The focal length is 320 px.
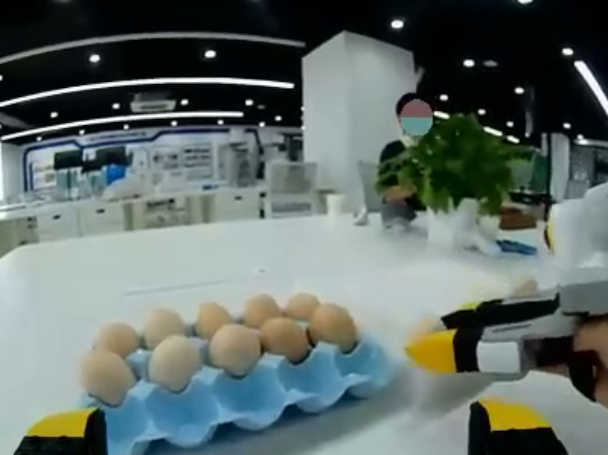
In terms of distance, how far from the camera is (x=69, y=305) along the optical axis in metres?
0.386

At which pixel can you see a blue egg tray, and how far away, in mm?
(240,397), 201 mm

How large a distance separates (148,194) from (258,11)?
2374mm

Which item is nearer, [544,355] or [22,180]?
[544,355]

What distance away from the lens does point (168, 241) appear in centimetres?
83.3

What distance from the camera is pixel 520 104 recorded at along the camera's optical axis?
4574 millimetres

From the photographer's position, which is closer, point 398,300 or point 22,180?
point 398,300

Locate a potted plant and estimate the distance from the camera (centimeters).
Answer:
[460,169], 66.6 centimeters

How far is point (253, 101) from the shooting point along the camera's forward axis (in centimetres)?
610.1

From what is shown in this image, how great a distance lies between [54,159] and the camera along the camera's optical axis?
4.365 meters

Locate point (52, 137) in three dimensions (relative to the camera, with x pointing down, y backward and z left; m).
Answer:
(-1.936, -4.775, 4.853)

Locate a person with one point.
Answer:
(395, 157)

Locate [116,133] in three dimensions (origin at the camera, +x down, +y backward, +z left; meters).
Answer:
(-1.905, -5.277, 3.526)

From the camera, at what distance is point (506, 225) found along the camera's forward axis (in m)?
1.118

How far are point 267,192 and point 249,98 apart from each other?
382.4 cm

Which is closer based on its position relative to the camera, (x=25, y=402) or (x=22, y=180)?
(x=25, y=402)

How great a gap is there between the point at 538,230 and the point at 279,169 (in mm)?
2369

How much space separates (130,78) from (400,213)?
5238mm

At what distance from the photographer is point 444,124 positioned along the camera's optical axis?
2.396 feet

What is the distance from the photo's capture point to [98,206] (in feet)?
7.414
